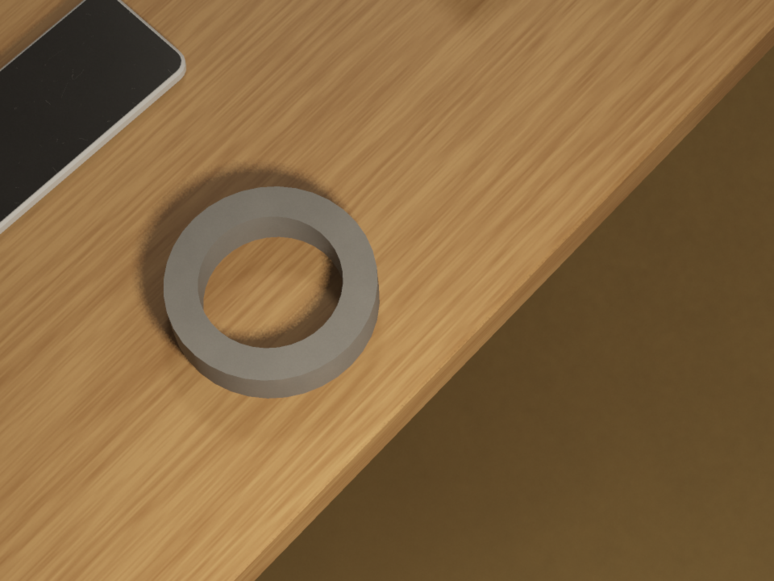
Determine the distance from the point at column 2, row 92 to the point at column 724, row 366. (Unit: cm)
Roughly 105 centimetres.

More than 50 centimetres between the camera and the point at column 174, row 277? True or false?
True.

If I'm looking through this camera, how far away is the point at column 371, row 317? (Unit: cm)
Roughly 111 centimetres.

